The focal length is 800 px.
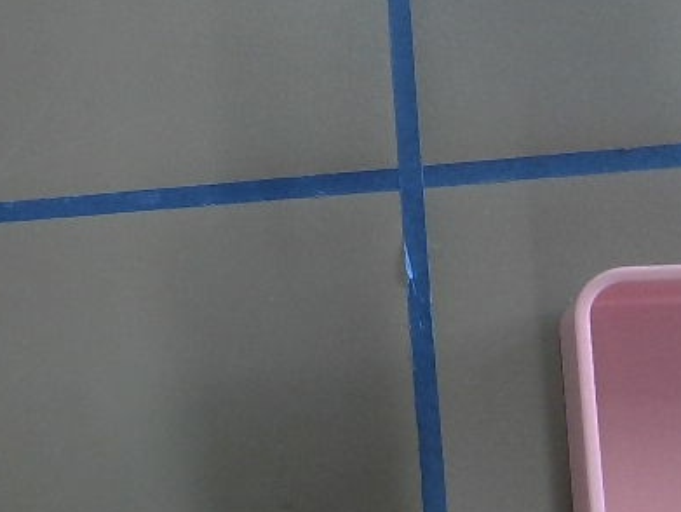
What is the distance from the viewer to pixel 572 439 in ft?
1.018

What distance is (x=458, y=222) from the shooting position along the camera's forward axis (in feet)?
1.161

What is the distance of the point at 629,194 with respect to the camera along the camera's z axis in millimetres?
346

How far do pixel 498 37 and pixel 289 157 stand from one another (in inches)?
4.20

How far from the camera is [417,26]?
0.361 metres

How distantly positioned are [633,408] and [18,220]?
0.288 metres

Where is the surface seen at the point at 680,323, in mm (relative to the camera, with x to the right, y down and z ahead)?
(137, 27, 338)

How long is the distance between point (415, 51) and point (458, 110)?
0.110 feet

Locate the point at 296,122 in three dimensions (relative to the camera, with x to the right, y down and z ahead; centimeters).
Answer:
(-2.0, -6.1, 36.5)

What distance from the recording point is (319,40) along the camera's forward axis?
36.6cm

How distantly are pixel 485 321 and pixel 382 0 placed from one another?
151 millimetres

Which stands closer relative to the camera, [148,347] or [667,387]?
[667,387]

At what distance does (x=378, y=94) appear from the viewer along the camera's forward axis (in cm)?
36.1

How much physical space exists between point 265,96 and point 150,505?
193 millimetres

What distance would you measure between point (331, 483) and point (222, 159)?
0.152 meters

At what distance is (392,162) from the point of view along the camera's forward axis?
35.9 cm

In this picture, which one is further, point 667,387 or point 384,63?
point 384,63

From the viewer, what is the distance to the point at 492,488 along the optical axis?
347 millimetres

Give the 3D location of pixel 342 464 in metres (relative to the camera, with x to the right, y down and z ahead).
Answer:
(0.000, 0.090, 0.355)

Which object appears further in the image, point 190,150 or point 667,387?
point 190,150

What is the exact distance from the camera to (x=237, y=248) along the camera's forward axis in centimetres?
36.6
